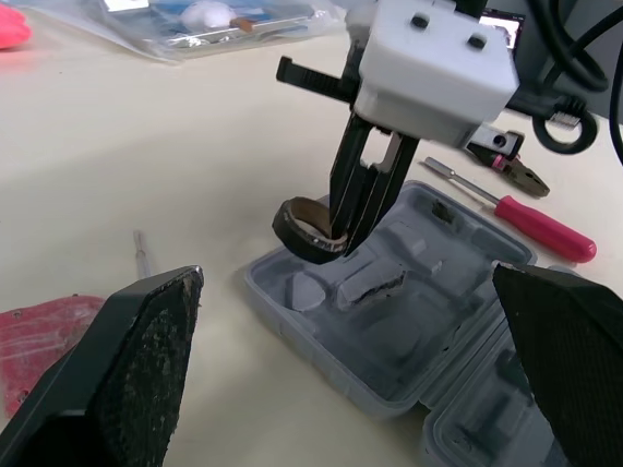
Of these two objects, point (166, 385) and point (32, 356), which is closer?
point (166, 385)

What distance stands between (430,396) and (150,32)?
1.718 ft

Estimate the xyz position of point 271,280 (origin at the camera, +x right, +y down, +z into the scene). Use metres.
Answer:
(-0.023, 0.028, 0.249)

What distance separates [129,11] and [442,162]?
451mm

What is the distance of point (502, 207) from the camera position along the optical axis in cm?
38.0

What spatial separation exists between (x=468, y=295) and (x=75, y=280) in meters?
0.24

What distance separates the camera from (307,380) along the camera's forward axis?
0.21m

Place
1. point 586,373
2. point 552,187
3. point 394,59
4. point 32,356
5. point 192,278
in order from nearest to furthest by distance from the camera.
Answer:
point 586,373 < point 192,278 < point 394,59 < point 32,356 < point 552,187

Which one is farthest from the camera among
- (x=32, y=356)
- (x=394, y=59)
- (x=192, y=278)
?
(x=32, y=356)

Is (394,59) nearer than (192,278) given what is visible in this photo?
No

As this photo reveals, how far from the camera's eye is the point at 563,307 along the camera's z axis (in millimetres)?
74

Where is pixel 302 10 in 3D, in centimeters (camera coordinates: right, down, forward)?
(-1.3, -34.3, 66.3)

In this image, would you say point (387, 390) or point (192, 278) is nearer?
point (192, 278)

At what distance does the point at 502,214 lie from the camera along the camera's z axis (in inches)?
15.02

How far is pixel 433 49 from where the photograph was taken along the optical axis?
12.2 centimetres

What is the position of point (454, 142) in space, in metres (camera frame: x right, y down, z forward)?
(0.046, -0.029, 0.139)

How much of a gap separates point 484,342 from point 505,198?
185 millimetres

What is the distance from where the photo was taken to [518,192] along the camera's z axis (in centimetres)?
42.4

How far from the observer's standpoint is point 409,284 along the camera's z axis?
0.28 meters

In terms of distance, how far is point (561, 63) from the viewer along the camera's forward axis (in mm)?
187

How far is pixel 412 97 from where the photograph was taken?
125mm

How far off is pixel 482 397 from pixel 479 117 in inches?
6.02

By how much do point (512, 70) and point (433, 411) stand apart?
0.15 m
